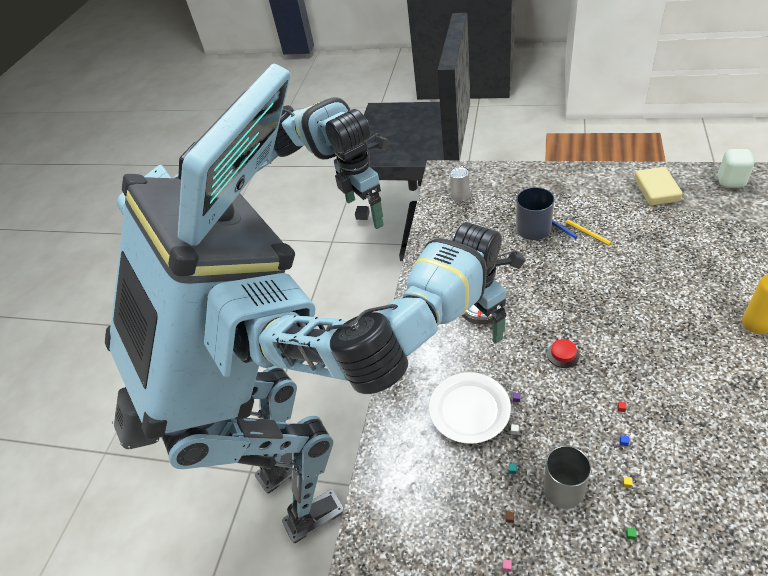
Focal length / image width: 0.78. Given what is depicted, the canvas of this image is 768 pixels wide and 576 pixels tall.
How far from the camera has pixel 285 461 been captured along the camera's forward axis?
2133mm

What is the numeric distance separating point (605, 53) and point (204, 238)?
2643 millimetres

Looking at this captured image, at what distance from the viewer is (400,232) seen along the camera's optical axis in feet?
9.608

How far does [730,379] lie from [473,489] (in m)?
0.613

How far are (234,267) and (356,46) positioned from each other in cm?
354.0

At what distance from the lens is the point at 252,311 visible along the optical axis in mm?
1069

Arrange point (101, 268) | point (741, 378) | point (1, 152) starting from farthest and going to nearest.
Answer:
point (1, 152)
point (101, 268)
point (741, 378)

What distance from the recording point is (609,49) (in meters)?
3.046

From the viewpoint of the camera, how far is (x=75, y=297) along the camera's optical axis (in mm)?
2924

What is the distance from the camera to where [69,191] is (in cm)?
355.2

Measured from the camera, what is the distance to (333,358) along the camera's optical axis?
3.013ft

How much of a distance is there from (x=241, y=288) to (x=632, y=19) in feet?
8.725

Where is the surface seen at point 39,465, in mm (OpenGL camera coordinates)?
(-1317, -679, -2310)

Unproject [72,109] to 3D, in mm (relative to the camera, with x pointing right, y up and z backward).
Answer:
(-2188, 1254, -4244)

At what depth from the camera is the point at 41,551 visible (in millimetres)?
2076

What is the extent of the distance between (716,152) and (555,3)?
1479 mm

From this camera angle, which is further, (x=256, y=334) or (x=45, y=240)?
(x=45, y=240)

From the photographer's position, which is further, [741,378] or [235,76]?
[235,76]

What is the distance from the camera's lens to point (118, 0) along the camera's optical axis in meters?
5.579

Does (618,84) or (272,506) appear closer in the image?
(272,506)

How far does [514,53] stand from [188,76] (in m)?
2.295

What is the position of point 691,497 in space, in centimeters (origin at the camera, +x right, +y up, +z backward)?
(58.7, -40.0, -115.3)

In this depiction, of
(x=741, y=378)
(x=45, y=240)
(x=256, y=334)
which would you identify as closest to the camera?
(x=256, y=334)
